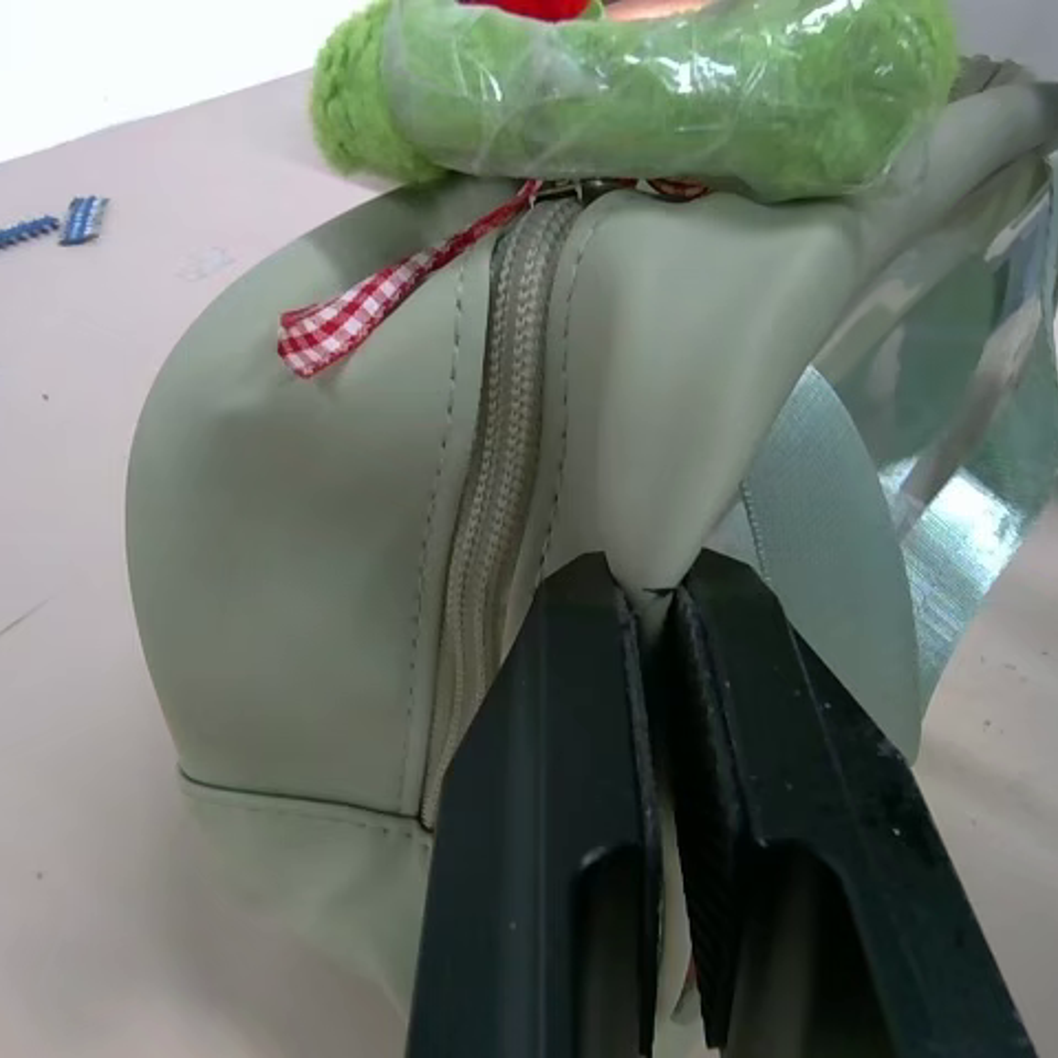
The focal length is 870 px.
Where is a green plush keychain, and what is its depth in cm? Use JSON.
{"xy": [772, 100], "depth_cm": 9.9}
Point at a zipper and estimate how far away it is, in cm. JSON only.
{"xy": [499, 486], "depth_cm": 10.9}
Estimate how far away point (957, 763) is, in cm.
22.9
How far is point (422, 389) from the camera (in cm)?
10.9
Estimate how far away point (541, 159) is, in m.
0.106
